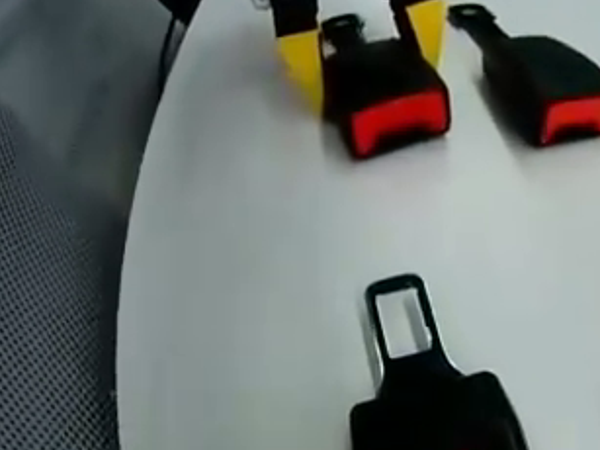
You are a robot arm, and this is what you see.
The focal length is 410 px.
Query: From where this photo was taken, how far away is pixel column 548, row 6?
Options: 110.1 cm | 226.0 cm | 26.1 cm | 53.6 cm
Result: 26.1 cm
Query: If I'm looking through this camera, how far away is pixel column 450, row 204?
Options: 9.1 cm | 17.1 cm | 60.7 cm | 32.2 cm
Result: 17.1 cm
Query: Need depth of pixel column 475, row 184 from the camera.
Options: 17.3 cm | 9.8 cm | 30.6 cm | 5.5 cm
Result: 17.3 cm
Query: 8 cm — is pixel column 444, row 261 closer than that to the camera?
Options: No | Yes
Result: No
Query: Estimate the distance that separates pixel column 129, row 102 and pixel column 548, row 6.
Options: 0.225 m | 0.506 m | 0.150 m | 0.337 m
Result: 0.337 m
